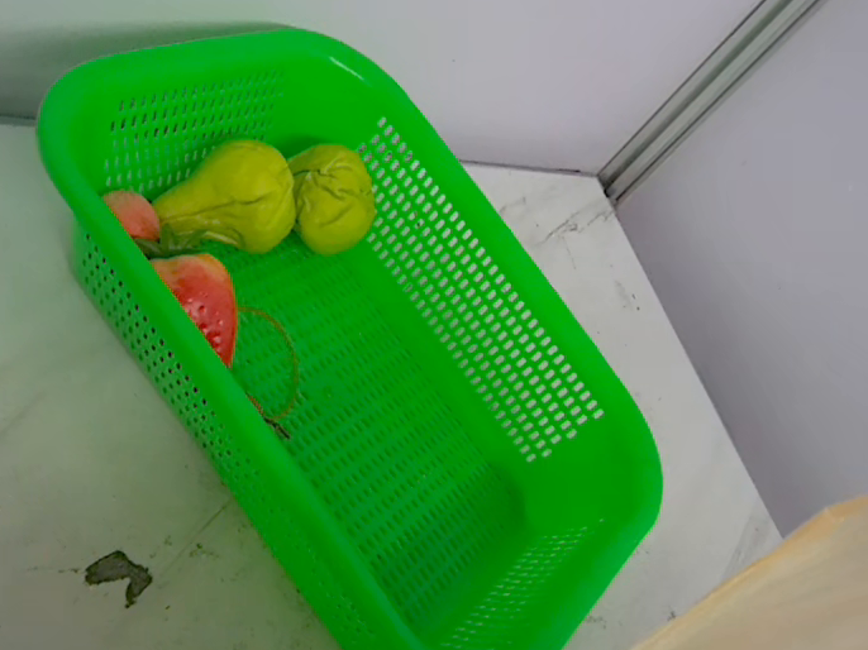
Which way, right or left, should you tell someone standing behind the camera and facing the same way to turn so the red fruit located at column 210, row 290 is straight ahead? left
If a printed copy of the photo were rotated by 180 degrees once, where would the red fruit located at column 210, row 290 be, left or right? right
